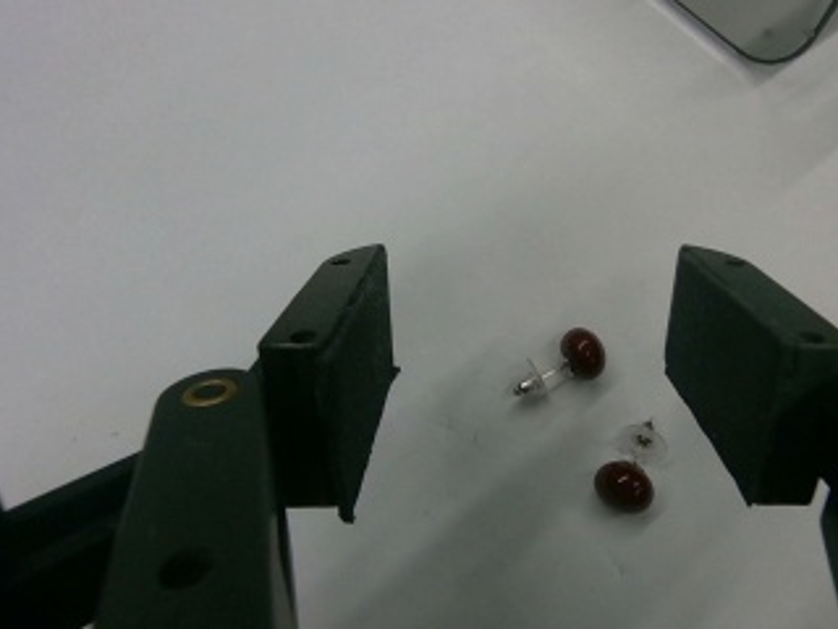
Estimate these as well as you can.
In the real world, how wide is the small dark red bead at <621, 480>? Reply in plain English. Probably around 1.1 cm.
